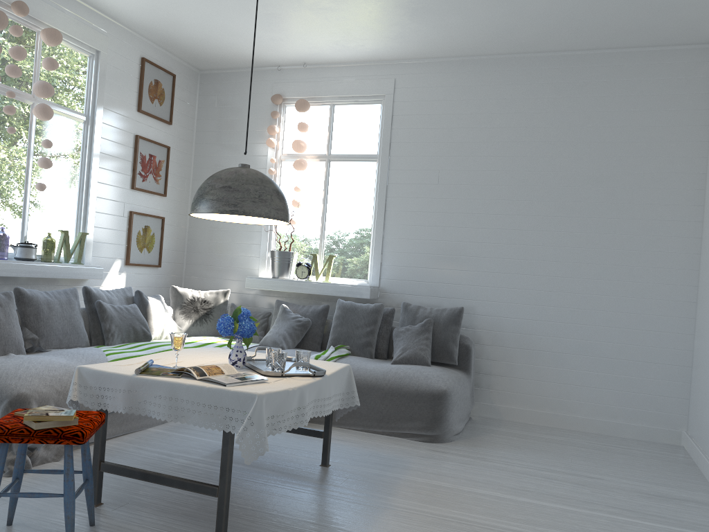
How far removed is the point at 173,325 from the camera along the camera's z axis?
6315mm

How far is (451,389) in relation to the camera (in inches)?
202

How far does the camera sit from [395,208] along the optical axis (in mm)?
6624

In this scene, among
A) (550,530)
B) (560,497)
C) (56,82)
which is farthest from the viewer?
(56,82)

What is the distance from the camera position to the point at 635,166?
5.82 m

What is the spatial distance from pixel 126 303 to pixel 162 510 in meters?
3.02

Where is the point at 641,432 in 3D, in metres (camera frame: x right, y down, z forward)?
(2.68, 1.45, 5.73)

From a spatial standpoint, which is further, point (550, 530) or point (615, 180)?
point (615, 180)

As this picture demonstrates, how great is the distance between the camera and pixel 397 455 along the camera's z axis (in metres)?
4.58

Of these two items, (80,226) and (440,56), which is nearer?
(80,226)

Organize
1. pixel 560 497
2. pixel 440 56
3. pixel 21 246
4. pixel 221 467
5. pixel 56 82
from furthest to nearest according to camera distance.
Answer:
pixel 440 56, pixel 56 82, pixel 21 246, pixel 560 497, pixel 221 467

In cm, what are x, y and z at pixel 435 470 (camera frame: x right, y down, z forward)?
(57, 135, 429)

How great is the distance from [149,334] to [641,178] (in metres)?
4.86

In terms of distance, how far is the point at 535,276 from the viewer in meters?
6.11

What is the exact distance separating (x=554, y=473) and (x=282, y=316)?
3072mm

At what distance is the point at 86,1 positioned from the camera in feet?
18.8

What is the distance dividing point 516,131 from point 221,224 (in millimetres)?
3533

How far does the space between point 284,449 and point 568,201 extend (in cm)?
362

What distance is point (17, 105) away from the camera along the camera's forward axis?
5259 millimetres

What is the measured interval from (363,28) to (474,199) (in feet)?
6.57

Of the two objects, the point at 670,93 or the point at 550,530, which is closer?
the point at 550,530

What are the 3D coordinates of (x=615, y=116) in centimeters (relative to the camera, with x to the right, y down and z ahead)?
(250, -154, 590)

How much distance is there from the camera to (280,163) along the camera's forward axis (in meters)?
7.17
